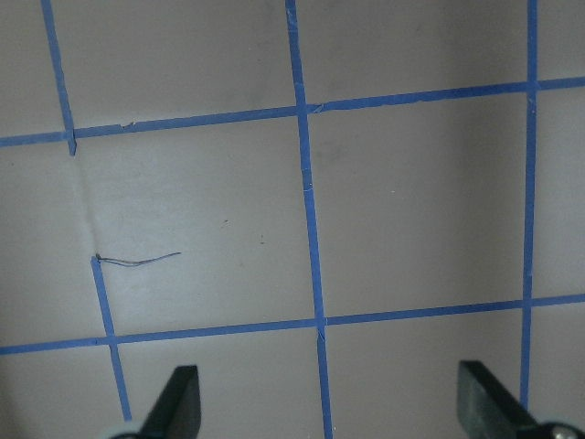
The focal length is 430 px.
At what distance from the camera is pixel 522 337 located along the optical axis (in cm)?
49.7

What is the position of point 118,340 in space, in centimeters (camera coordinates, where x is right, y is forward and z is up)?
(-20.8, 50.1, -14.3)

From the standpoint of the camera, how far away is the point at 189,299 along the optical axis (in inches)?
19.26

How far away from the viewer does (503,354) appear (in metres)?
0.502

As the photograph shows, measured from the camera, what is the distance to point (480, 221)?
1.534 ft

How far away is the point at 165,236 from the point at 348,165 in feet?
0.709

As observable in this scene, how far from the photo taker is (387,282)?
0.483m

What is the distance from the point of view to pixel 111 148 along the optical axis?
453 mm

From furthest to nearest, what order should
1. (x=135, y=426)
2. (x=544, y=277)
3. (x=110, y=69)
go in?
(x=135, y=426), (x=544, y=277), (x=110, y=69)

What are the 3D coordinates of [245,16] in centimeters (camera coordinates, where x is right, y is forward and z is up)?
(-4.9, 42.4, 20.2)

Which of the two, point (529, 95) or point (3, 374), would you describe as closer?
point (529, 95)

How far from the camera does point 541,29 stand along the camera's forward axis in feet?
1.393

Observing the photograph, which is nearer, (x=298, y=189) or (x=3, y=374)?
(x=298, y=189)

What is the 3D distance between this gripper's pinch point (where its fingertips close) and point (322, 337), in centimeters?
34.7

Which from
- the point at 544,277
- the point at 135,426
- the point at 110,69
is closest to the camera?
the point at 110,69

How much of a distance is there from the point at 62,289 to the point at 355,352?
34.7cm

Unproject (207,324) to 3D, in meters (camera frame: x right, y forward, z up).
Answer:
(-0.101, 0.496, -0.122)

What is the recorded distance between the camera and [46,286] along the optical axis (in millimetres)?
487

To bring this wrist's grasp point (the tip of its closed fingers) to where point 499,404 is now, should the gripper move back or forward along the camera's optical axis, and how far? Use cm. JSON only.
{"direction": "back", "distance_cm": 4.4}

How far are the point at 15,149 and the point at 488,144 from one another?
0.504 metres

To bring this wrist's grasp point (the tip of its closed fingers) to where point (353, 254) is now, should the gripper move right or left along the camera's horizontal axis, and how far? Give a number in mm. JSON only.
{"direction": "right", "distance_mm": 54}

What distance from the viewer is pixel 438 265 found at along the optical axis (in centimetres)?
47.9

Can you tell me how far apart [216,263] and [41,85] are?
260mm

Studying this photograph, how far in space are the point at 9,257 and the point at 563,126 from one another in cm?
62.2

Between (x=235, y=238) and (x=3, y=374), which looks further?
(x=3, y=374)

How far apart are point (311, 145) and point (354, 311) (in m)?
0.195

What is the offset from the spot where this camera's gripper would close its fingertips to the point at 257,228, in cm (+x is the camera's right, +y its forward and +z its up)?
(-5.3, 31.1, 4.8)
